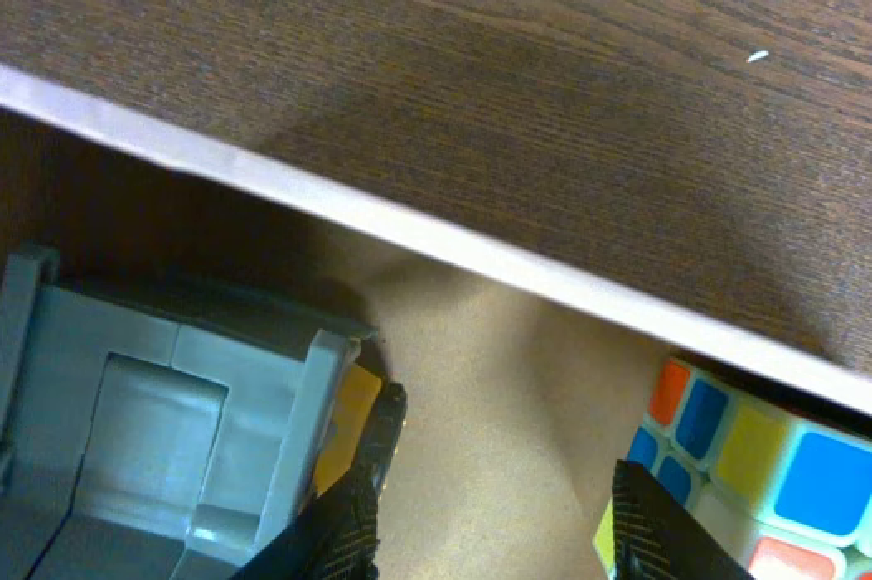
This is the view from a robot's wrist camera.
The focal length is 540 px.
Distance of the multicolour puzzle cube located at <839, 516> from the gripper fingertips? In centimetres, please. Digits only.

6.0

